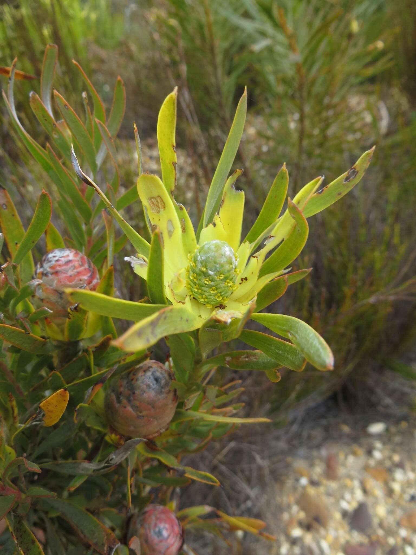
In this photo, of the narrow green leaf @ <225, 161> and the leaf with chewed edge @ <300, 338>, the more distant one is the narrow green leaf.
The yellow bract @ <54, 407> has a depth from the camera of seventeen centimetres.
The width of the reddish-brown seed cone @ <141, 400> is two centimetres.
Relative to the camera, the reddish-brown seed cone @ <141, 400> sits at a depth of eighteen centimetres.
The reddish-brown seed cone @ <141, 400> lies at a distance from the pale green cone center @ <212, 273> of about five centimetres.
From where the picture was taken, the pale green cone center is about seventeen centimetres away.
